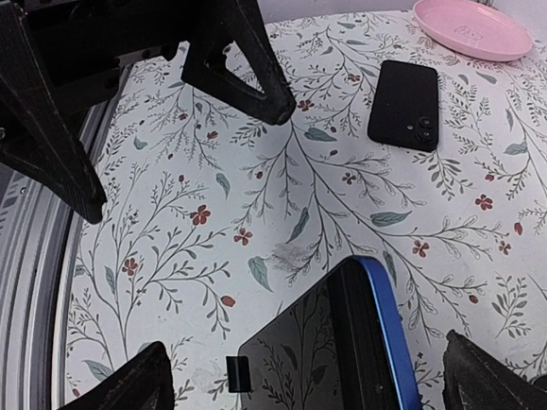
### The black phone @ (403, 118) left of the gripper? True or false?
False

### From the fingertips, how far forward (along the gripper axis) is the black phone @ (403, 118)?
About 9.8 inches

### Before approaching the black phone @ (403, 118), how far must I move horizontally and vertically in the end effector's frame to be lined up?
Right by 4.0 inches / up by 1.1 inches

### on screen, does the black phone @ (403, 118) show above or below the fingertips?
Above

